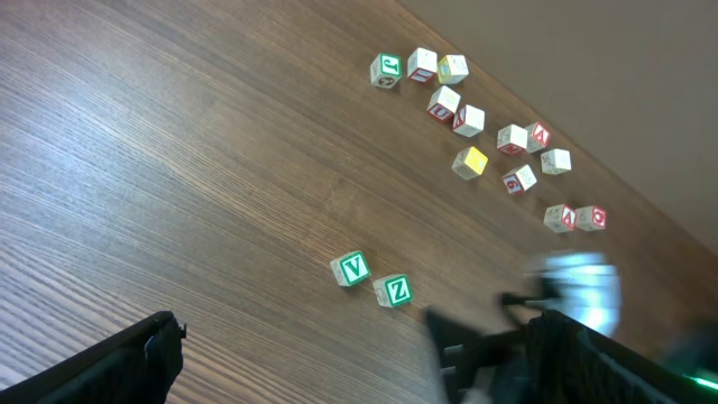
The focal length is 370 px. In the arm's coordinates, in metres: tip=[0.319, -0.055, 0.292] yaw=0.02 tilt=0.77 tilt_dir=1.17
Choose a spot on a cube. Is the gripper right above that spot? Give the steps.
Cube: pixel (393, 286)
Spot straight below the gripper: (246, 300)
Offset right in the picture ≈ 0.152 m
Offset up in the picture ≈ 0.017 m
Picture right, in the arm's axes = (cos(yaw), sin(yaw)) = (cos(0.02), sin(0.02)) = (1.000, 0.020)
Picture up, in the arm's axes = (-sin(yaw), cos(yaw)) = (-0.020, 1.000)
Move = offset right × picture right + offset up × picture up = 0.152 × (1.000, 0.020) + 0.017 × (-0.020, 1.000) = (0.152, 0.020) m
New position = tip + move = (0.319, -0.055) + (0.152, 0.020) = (0.471, -0.035) m
Distance to move = √(0.152² + 0.020²) = 0.153 m
Lined up (within 0.02 m)? 0.153 ≥ 0.02, so no
